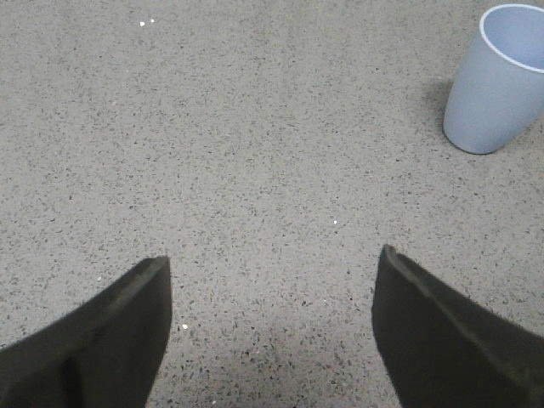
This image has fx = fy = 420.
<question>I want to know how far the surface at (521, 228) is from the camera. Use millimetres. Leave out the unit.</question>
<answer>331</answer>
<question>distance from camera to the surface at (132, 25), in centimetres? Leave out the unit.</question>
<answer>45.0</answer>
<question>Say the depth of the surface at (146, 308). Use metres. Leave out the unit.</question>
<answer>0.096</answer>
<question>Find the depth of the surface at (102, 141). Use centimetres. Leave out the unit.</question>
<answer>36.1</answer>
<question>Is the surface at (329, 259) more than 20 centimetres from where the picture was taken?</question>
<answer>Yes.</answer>
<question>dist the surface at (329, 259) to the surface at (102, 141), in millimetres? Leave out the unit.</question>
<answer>217</answer>
